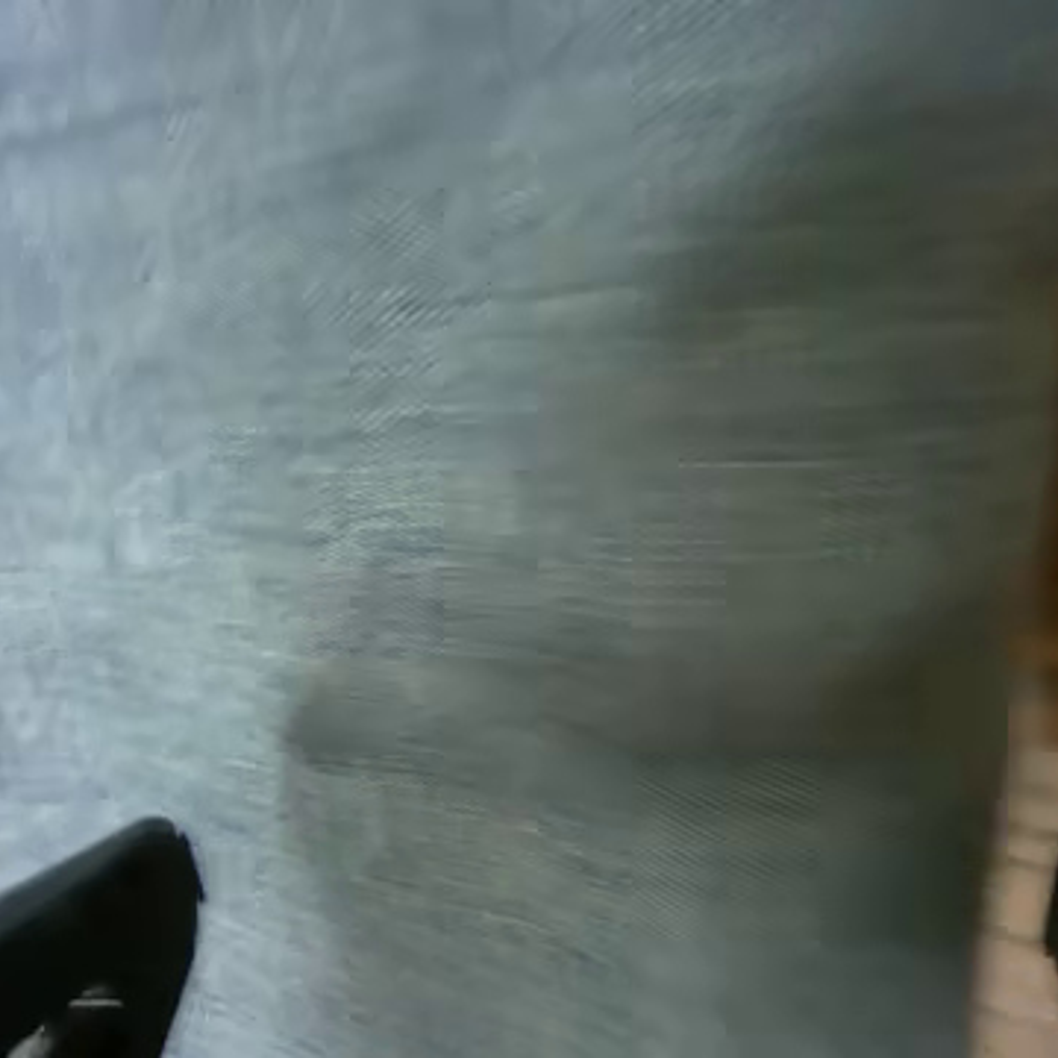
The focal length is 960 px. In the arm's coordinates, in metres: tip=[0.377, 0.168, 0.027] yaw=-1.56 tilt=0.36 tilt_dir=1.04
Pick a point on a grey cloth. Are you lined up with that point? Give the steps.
Grey cloth: pixel (374, 383)
Going straight down, the gripper lands at: (699, 734)
Error right in the image ≈ -0.047 m
Error up in the image ≈ 0.045 m
Image right, in the arm's axes = (cos(yaw), sin(yaw)) = (cos(-1.56), sin(-1.56)) = (0.011, -1.000)
Image up, in the arm's axes = (-sin(yaw), cos(yaw)) = (1.000, 0.011)
Move = error right × image right + error up × image up = -0.047 × (0.011, -1.000) + 0.045 × (1.000, 0.011) = (0.044, 0.047) m
Target = tip + move = (0.377, 0.168) + (0.044, 0.047) = (0.421, 0.215) m
Distance to move = √(0.044² + 0.047²) = 0.064 m
Lined up (within 0.02 m)? 0.064 ≥ 0.02, so no
